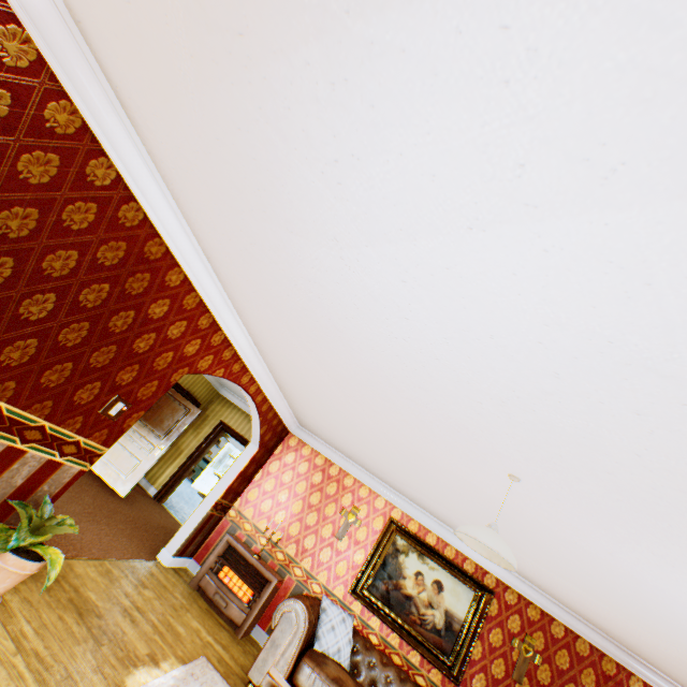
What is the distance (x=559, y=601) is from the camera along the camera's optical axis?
5.36 metres

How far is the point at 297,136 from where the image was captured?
1611 mm

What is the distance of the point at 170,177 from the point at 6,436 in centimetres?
243

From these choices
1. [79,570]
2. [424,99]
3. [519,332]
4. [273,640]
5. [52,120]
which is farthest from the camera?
[273,640]

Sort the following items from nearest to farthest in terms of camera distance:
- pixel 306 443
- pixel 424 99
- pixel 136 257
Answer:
pixel 424 99 < pixel 136 257 < pixel 306 443

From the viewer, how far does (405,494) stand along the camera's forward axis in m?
6.25

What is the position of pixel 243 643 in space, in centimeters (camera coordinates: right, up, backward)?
(-151, -451, -517)

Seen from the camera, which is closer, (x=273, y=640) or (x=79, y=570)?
(x=79, y=570)

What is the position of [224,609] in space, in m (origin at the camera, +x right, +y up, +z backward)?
(-1.87, -4.20, -5.43)

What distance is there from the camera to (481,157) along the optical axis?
1200 millimetres

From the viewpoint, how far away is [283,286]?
2.86 meters

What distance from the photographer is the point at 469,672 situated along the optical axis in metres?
5.16

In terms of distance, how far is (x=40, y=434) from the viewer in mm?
2955

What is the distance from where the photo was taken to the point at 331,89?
4.40ft

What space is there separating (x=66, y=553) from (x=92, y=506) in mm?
1920

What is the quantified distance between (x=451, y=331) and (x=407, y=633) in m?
5.80

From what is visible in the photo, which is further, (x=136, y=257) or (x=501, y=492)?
(x=501, y=492)

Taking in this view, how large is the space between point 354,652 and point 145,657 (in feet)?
10.2

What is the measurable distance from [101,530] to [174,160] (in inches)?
217

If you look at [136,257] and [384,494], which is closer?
[136,257]

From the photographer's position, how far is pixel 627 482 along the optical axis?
209cm

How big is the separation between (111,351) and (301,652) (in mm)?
4449

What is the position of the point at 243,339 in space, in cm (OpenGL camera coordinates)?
(-134, 5, -457)
